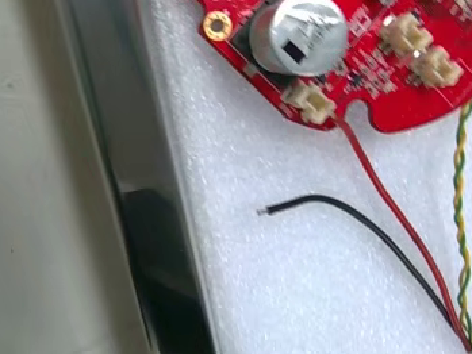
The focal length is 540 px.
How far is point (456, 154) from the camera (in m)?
0.158
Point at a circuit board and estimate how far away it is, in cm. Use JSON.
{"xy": [422, 19], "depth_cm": 13.8}
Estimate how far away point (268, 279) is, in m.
0.144
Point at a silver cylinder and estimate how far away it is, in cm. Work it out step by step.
Position in the image: (298, 34)
Edges: (249, 34), (346, 34)
Span in the image = 346 - 249 = 97 px
True span ~ 2.2 cm
Distance = focal length * true span / span in the image = 540 * 2.2 / 97 = 12.2 cm
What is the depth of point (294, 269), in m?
0.146
